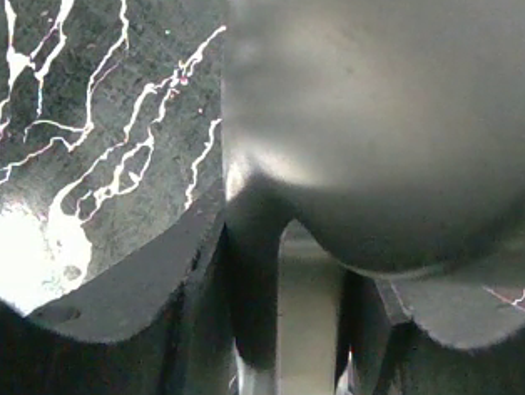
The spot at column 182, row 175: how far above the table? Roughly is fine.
approx. 0 inches
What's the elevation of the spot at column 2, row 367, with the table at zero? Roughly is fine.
approx. 9 inches
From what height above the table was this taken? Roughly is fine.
approx. 10 inches
